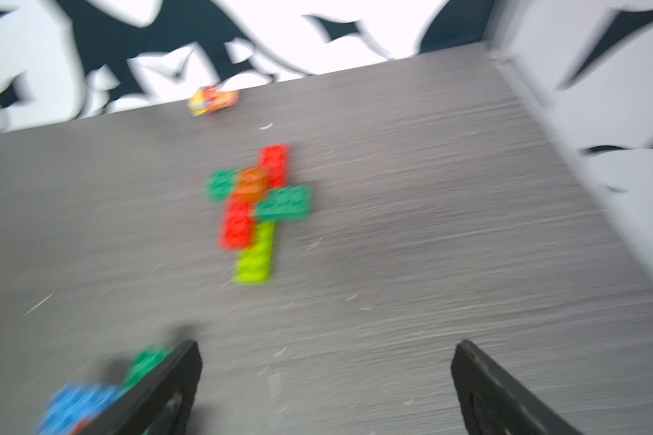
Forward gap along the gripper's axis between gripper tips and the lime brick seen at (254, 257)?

6.8 in.

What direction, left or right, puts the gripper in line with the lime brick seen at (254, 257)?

That's left.

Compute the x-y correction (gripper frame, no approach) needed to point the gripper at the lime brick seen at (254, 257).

Shift 3.4 in left and 3.8 in down.

